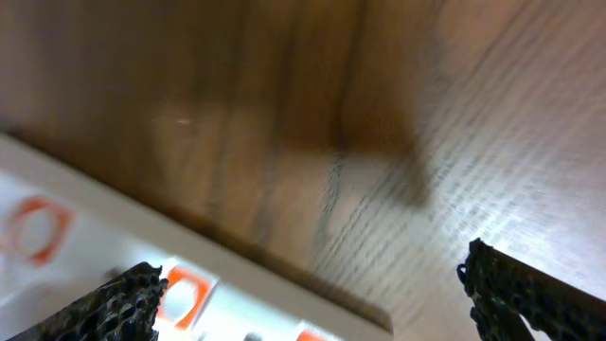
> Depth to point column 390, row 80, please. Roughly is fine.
96 mm
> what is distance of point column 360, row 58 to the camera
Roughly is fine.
95 mm
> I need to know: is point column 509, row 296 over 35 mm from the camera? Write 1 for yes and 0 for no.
1
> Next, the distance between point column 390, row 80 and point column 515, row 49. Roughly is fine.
36 mm
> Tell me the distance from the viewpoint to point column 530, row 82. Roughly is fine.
93 mm
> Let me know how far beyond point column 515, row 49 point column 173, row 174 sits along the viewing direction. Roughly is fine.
27 mm
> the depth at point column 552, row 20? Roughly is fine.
86 mm
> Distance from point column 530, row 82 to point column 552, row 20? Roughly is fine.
17 mm
